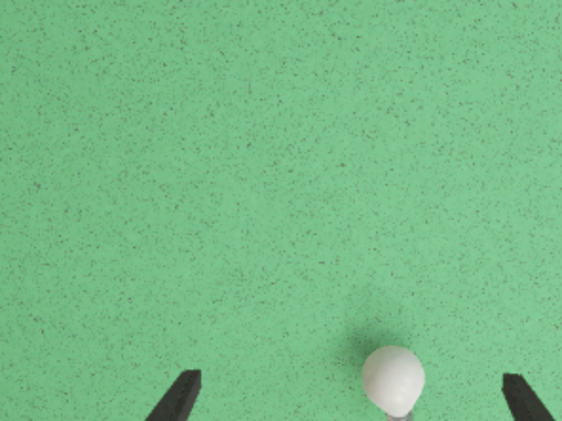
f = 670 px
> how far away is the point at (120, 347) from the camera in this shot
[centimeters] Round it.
around 44 cm
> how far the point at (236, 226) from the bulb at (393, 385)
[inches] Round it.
around 5 in
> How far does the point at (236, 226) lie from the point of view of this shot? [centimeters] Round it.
around 40 cm
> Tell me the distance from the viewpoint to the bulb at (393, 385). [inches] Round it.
around 15 in
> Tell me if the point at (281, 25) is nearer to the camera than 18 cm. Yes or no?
no
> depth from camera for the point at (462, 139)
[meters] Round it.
around 0.37 m
